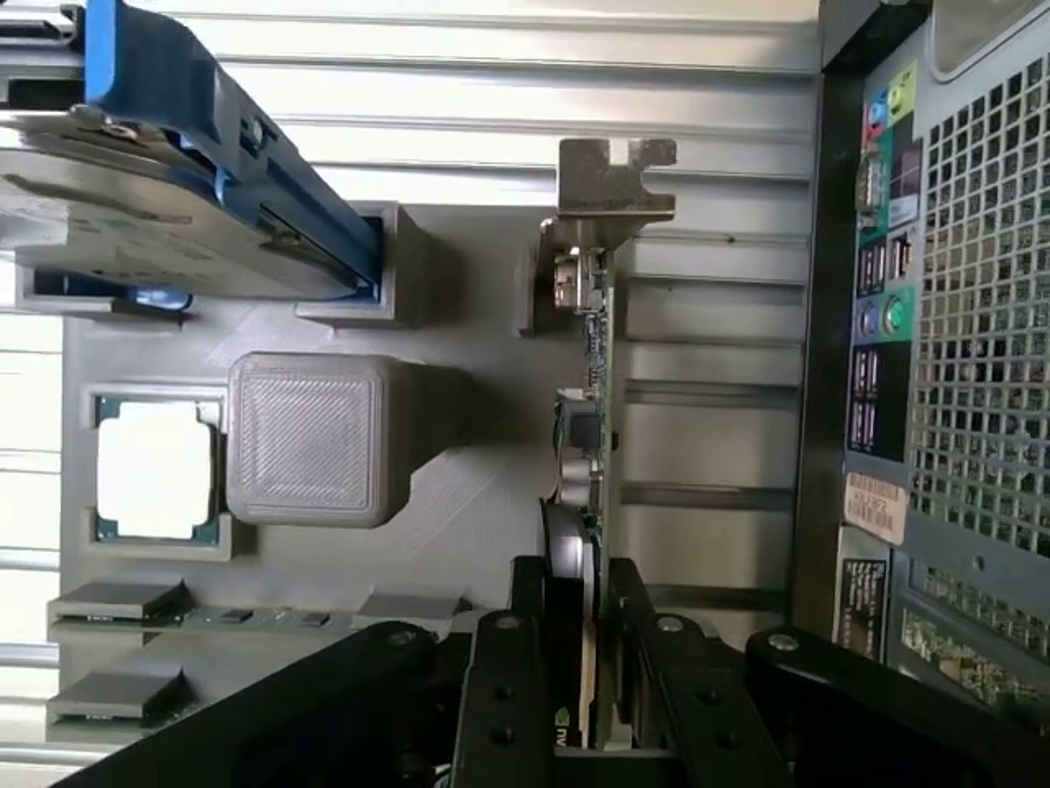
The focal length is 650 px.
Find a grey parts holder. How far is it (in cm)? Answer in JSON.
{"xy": [333, 434], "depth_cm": 10.5}
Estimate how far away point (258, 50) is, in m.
0.25
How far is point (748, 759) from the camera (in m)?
0.07
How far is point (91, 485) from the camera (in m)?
0.25
